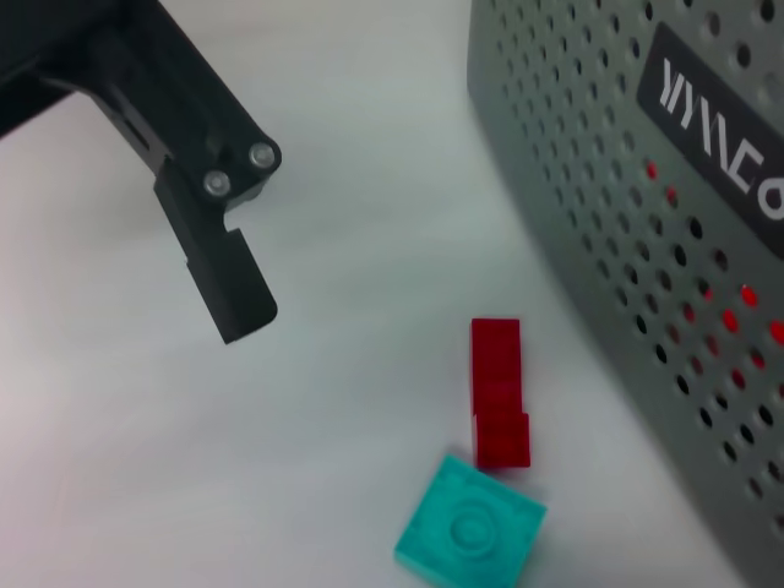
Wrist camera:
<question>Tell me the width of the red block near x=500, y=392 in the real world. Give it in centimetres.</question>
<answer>Roughly 1.5 centimetres.</answer>
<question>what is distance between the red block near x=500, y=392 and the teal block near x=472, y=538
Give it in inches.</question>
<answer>~1.8 inches</answer>
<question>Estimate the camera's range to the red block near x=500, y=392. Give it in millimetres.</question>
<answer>Roughly 226 millimetres.</answer>
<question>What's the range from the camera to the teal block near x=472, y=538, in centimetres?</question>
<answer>20.3 centimetres, roughly.</answer>
